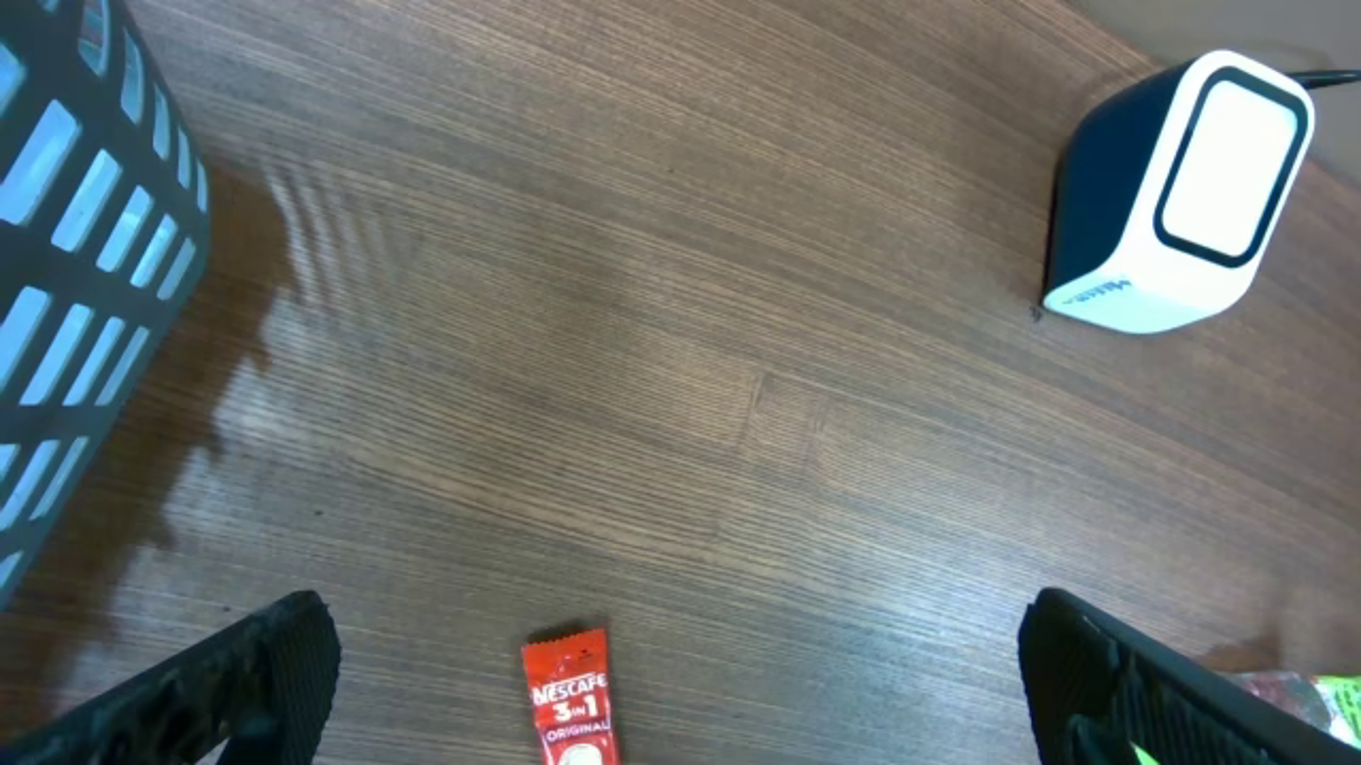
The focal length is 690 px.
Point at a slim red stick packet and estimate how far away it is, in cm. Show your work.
Pixel: (564, 661)
Edge pixels: (535, 704), (607, 696)
Apparent size = sqrt((607 - 535)^2 + (704 - 696)^2) = 72 px
Physical size ≈ 2.9 cm
Distance from the camera = focal length * physical size / apparent size = 690 * 2.9 / 72 = 27.8 cm
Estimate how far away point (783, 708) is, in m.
0.317
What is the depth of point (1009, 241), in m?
0.385
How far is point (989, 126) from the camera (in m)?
0.389
